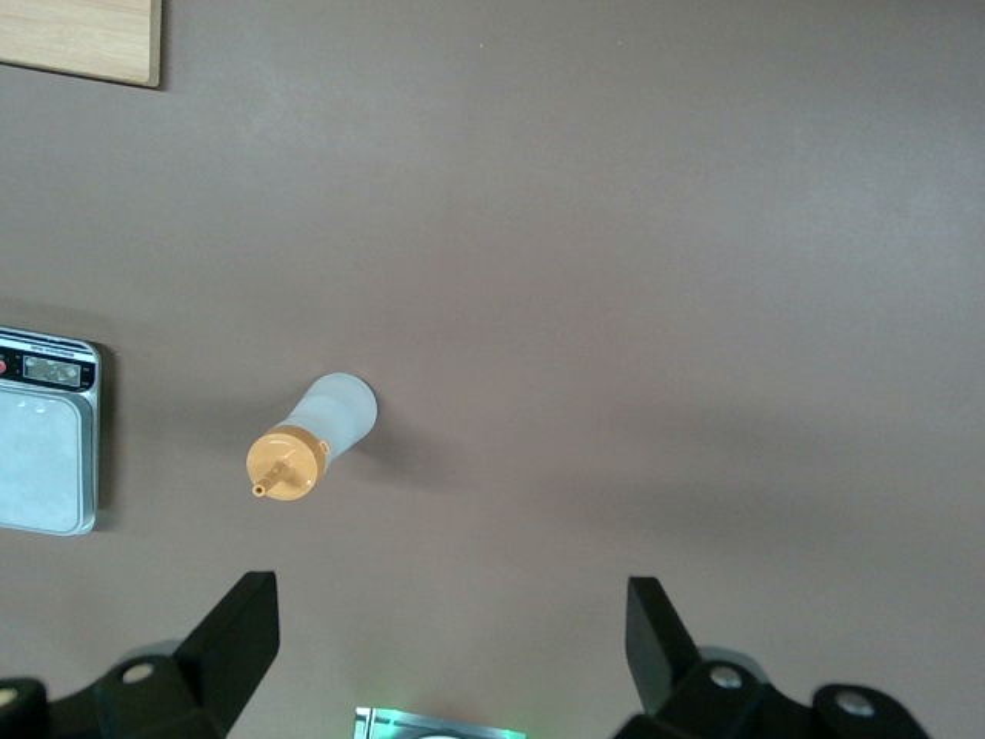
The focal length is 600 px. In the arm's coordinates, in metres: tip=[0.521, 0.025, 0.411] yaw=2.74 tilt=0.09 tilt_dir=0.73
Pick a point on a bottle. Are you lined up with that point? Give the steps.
Bottle: pixel (333, 416)
Where the gripper would land: (497, 349)
Error right in the image ≈ -0.135 m
Error up in the image ≈ -0.043 m
Image right, in the arm's axes = (cos(yaw), sin(yaw)) = (cos(2.74), sin(2.74)) = (-0.920, 0.391)
Image up, in the arm's axes = (-sin(yaw), cos(yaw)) = (-0.391, -0.920)
Move = error right · image right + error up · image up = -0.135 · (-0.920, 0.391) + (-0.043) · (-0.391, -0.920) = (0.141, -0.013) m
Goal = tip + move = (0.521, 0.025) + (0.141, -0.013) = (0.662, 0.012) m
Length of the move = √(0.141² + (-0.013)²) = 0.142 m
Lined up (within 0.02 m)? 0.142 ≥ 0.02, so no
